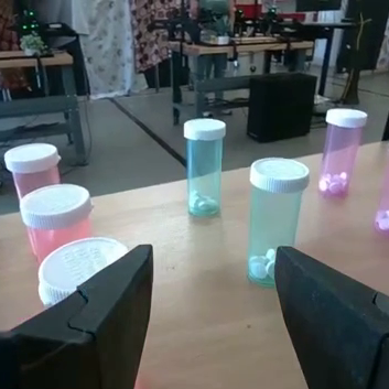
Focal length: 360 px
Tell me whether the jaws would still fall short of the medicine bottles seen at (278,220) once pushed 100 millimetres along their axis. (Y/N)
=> N
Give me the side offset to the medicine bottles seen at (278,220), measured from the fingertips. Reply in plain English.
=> About 32 millimetres to the right.
